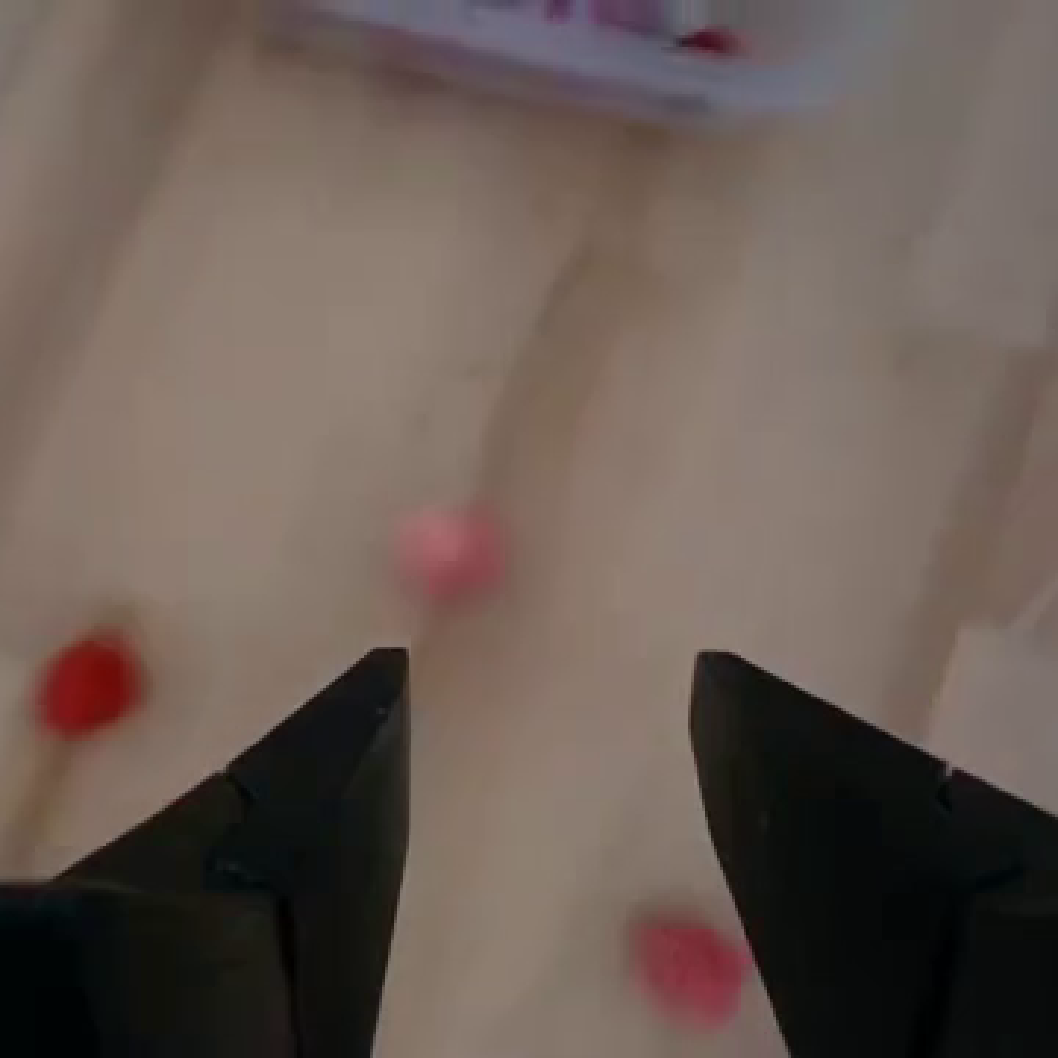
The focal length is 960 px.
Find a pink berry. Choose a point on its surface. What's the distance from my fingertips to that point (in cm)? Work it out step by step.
Where the fingertips would meet: pixel (554, 705), depth ≈ 11.0 cm
Pink berry: pixel (448, 542), depth ≈ 25.7 cm
Forward = object depth - fingertip depth = 25.7 - 11.0 = 14.7 cm
Right of the fingertips ≈ -1.5 cm
Down from the fingertips ≈ -1.8 cm
Straight-line distance = sqrt(forward^2 + right^2 + down^2) = sqrt(14.7^2 + (-1.5)^2 + (-1.8)^2) = 14.9 cm
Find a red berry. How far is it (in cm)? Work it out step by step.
Position in the image: (95, 674)
Edges: (39, 709), (136, 660)
Size in pixels = sqrt((136 - 39)^2 + (709 - 660)^2) = 109 px
Real size ≈ 2.8 cm
Depth = focal length * real size / size in pixels = 960 * 2.8 / 109 = 24.7 cm
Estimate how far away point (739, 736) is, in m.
0.091
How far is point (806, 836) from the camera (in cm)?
7.8
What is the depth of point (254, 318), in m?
0.261
